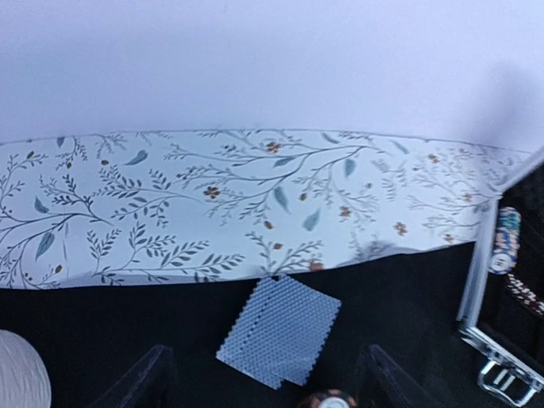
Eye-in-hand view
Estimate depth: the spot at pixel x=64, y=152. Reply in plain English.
29.9 cm, roughly.
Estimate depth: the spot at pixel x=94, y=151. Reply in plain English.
30.7 cm, roughly.
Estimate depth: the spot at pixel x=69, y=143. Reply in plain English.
30.5 cm, roughly.
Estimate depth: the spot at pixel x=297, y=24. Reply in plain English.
25.0 cm, roughly.
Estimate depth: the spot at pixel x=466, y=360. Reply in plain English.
26.8 cm, roughly.
